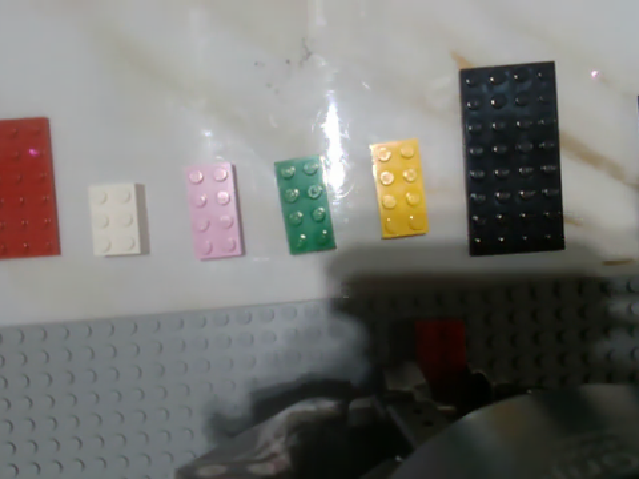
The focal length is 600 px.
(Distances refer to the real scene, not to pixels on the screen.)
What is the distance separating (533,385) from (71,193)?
6.85 inches

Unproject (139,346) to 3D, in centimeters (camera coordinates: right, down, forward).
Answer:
(-6.4, 3.8, 21.5)

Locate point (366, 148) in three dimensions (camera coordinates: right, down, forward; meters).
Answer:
(0.017, -0.032, 0.210)

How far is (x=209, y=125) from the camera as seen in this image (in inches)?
8.33

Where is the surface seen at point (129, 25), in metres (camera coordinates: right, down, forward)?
(-0.065, -0.074, 0.211)

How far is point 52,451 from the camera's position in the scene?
21.7 centimetres

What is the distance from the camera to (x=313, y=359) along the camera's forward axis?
0.213 m

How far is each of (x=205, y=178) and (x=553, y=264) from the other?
12.3 centimetres

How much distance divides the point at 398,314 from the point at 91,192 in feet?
0.371

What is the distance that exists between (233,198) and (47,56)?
8.2 cm

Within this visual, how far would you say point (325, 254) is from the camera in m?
0.212

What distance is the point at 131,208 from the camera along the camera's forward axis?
0.674 feet

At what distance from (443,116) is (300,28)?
5.8cm

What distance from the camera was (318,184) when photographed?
20.4cm

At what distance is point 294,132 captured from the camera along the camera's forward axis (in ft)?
0.691

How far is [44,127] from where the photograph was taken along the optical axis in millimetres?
211

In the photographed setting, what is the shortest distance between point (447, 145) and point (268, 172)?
0.063 m

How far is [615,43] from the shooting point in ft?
0.672
